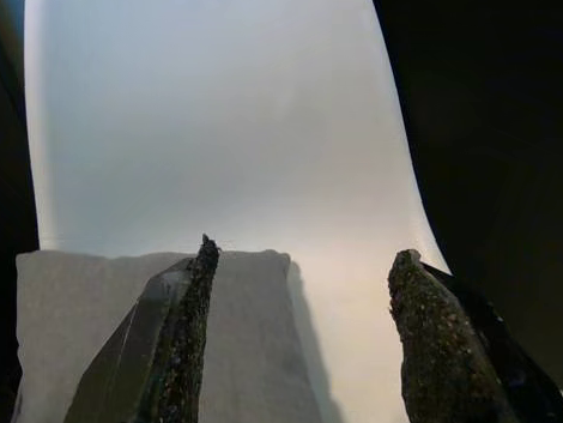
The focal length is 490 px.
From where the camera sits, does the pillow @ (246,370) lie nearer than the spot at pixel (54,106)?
Yep.

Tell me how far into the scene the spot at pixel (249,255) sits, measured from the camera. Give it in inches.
19.3 inches.

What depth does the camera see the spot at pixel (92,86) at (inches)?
16.5 inches.

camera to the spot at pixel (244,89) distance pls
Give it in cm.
44.7 centimeters.

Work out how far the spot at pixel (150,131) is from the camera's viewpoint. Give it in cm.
45.2 centimeters.

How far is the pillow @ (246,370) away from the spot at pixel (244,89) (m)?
0.247 meters.

